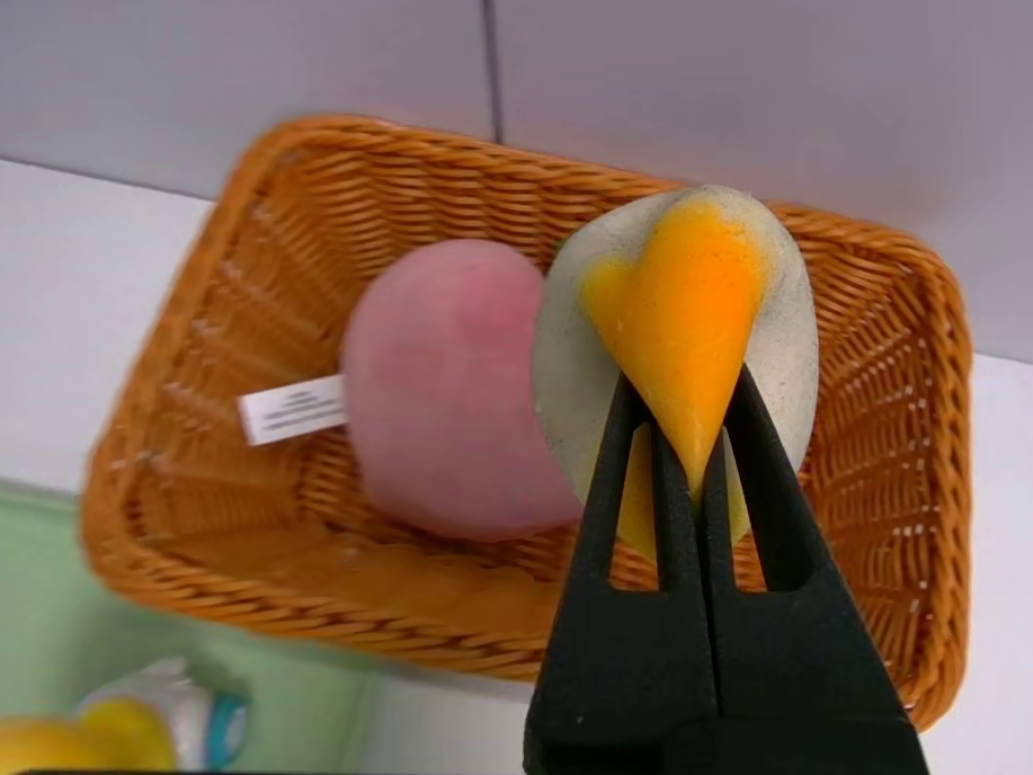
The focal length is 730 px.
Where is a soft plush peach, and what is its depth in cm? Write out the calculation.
Pixel: (463, 477)
Edge pixels: (427, 247), (476, 540)
Size in pixels = √((476 − 427)² + (540 − 247)²) = 297 px
True size ≈ 11.2 cm
Depth = focal length × true size / size in pixels = 730 × 11.2 / 297 = 27.5 cm
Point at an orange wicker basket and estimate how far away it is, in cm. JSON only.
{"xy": [238, 536], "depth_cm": 26.9}
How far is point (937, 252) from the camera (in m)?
0.33
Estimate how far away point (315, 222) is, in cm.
31.9
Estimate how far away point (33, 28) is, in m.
0.29
